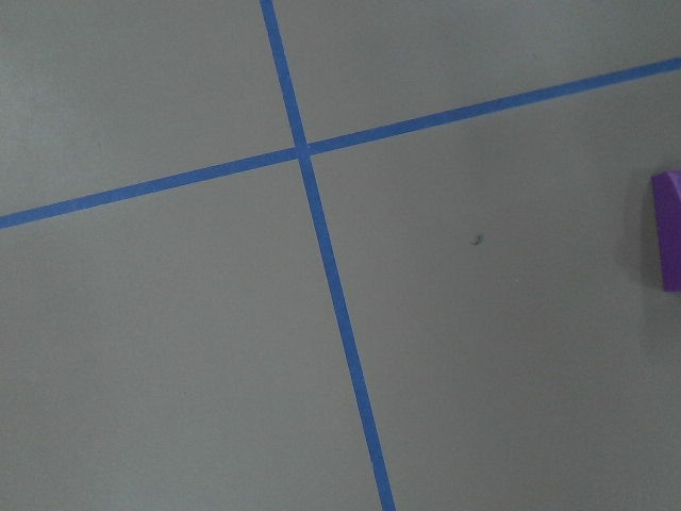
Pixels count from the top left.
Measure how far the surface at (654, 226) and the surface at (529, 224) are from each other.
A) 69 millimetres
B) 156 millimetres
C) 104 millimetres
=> C
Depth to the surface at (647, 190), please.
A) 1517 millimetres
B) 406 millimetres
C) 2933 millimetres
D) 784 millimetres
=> B
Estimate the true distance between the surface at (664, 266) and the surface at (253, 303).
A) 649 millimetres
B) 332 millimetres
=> B
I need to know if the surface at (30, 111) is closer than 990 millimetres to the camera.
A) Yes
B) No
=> A
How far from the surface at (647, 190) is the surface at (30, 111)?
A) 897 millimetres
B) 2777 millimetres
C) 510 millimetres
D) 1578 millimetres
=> C
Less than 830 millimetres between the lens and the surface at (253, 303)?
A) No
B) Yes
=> B
